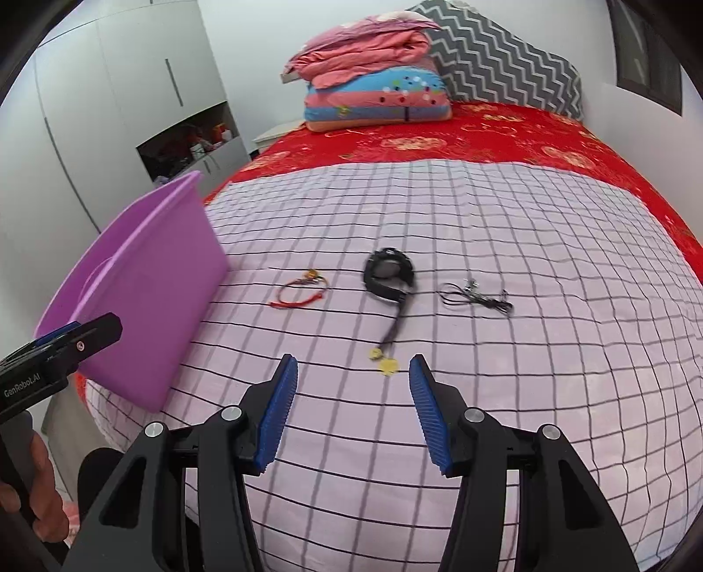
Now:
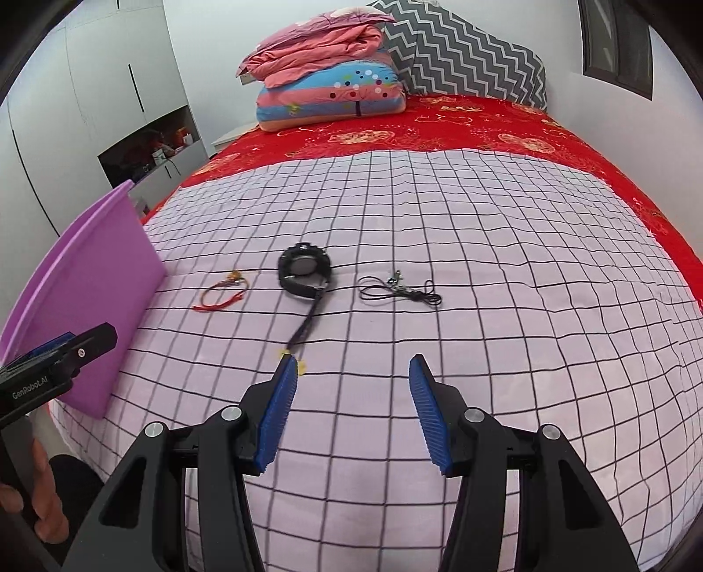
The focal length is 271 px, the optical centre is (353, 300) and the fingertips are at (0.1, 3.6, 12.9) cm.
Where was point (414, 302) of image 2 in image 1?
[488, 309]
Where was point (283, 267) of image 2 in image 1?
[369, 269]
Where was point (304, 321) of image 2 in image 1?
[392, 322]
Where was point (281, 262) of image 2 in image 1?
[368, 265]
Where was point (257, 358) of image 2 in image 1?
[346, 356]
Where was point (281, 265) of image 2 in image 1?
[368, 268]
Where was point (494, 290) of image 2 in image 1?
[553, 301]
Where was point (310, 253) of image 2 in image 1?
[395, 258]
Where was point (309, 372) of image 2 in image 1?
[402, 370]
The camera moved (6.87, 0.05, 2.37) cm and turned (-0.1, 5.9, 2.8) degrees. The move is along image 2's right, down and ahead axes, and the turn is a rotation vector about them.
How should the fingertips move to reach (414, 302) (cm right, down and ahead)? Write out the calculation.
Same point in image 1: (488, 309)
Lens distortion: too large to triangulate
Depth ≈ 29.5 cm
Right of the camera = (x − centre x) × depth ÷ focal length = (414 − 353) × 29.5 ÷ 271 = 6.6 cm
Down from the camera = (y − centre y) × depth ÷ focal length = (302 − 300) × 29.5 ÷ 271 = 0.2 cm
From the fingertips = (right, down, depth) − fingertips = (6.6, 0.2, 29.5) − (0.1, 3.6, 12.9) = (6.5, -3.4, 16.6) cm
If I closed now, would that point be between the fingertips? no
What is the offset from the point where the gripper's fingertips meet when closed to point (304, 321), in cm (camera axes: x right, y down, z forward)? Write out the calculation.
Same point in image 1: (392, 322)
Lens distortion: small
With the camera's turn undone = (392, 322) rotated by (0.1, -5.9, -2.8) degrees = (365, 320)
Shift in x = 365 − 304 = 61 px
Pixels from centre = 365 − 353 = 12 px
Depth = (focal length × move right − pixels from centre × move ahead) ÷ shift = (271 × 6.87 − 12 × 2.37) ÷ 61 = (1861.77 − 28.44) ÷ 61 = 1833.33 ÷ 61 = 30.1 cm
Right of the camera = (x − centre x) × depth ÷ focal length = (304 − 353) × 30.1 ÷ 271 = -5.4 cm
Down from the camera = (y − centre y) × depth ÷ focal length = (321 − 300) × 30.1 ÷ 271 = 2.3 cm
From the fingertips = (right, down, depth) − fingertips = (-5.4, 2.3, 30.1) − (0.1, 3.6, 12.9) = (-5.5, -1.3, 17.2) cm
If I closed now, would that point be between the fingertips? no
